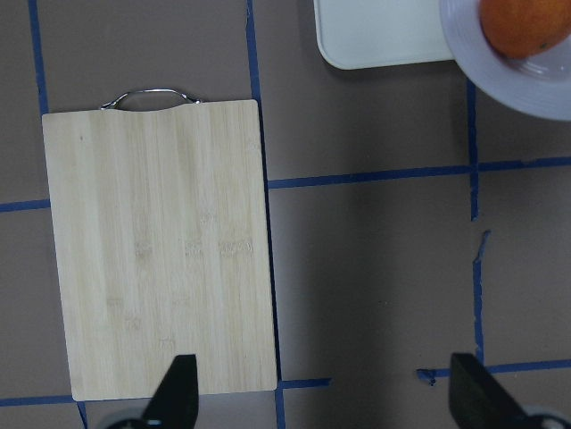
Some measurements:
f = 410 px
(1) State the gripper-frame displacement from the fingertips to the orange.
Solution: 16.5 centimeters to the right, 18.2 centimeters up, 17.8 centimeters forward
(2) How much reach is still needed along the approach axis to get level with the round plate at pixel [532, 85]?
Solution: around 20.3 centimeters
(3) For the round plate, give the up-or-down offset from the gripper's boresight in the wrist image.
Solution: 14.5 centimeters up
